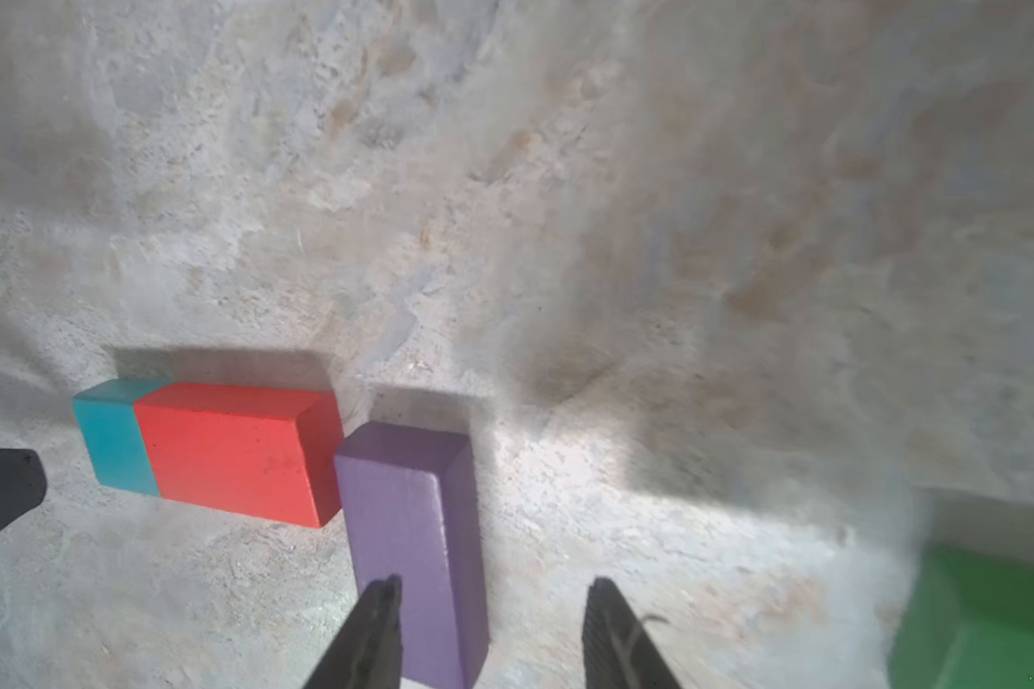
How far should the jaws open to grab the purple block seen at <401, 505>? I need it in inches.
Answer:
1.2 inches
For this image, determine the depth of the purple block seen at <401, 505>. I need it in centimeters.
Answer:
12.0 centimeters
